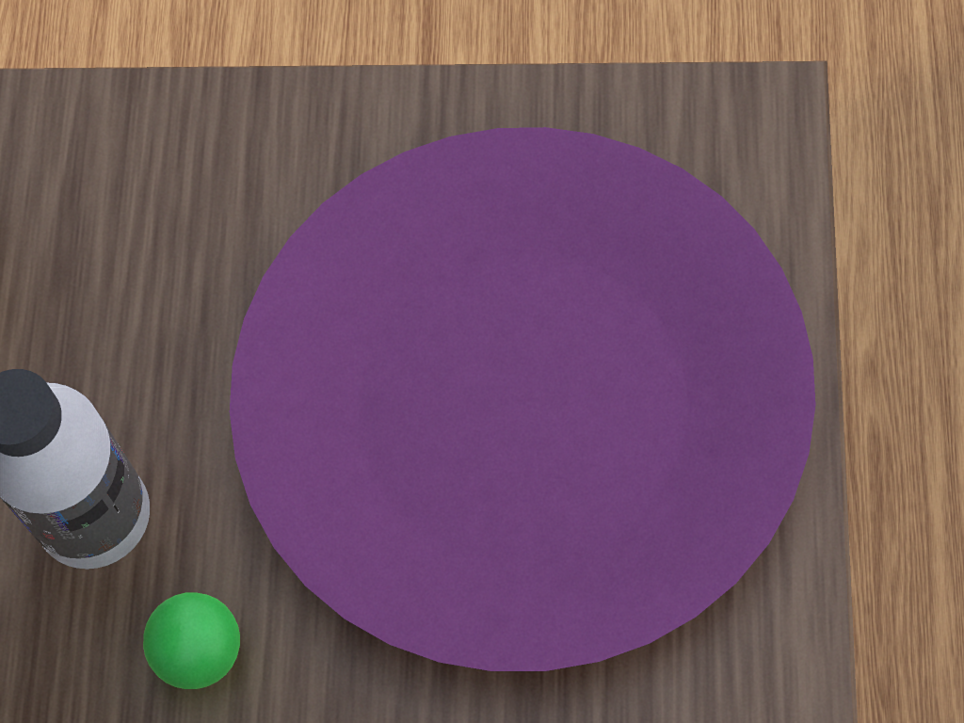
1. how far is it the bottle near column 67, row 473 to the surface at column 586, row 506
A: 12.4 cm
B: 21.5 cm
B
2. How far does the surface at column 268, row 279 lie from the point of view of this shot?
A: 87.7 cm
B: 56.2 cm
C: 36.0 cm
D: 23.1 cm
A
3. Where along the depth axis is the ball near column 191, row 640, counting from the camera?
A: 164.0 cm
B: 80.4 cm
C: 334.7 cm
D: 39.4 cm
B
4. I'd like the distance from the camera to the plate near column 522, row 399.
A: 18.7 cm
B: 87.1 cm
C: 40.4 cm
B
